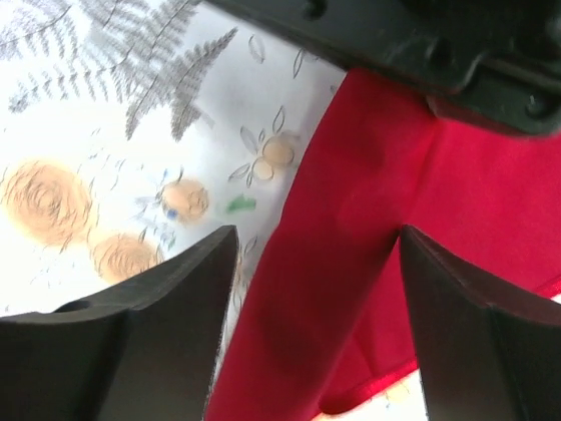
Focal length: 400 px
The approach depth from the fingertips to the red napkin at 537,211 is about 2.2 centimetres.
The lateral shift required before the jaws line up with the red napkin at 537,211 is 9.7 centimetres to the right.
